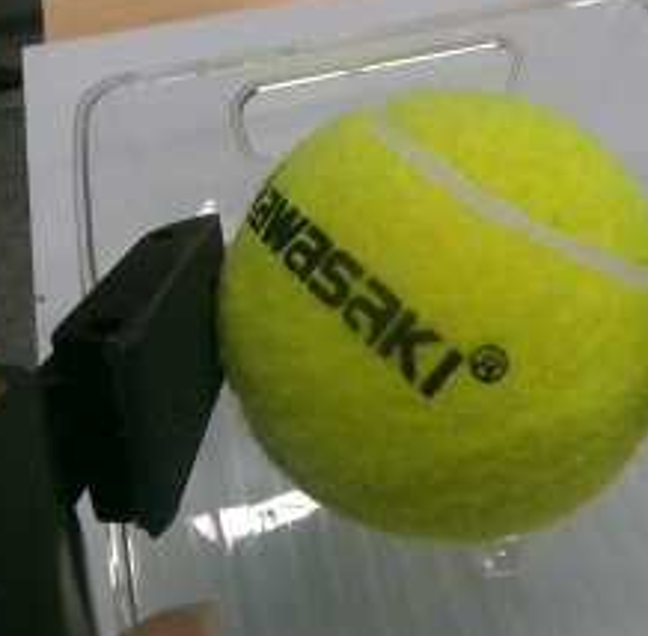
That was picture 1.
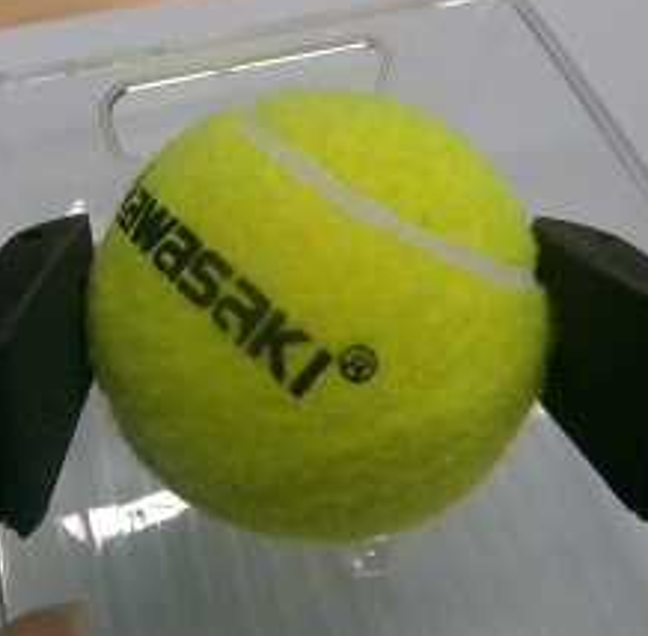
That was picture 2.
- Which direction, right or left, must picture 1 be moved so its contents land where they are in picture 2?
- left
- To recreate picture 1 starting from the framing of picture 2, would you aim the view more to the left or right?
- left
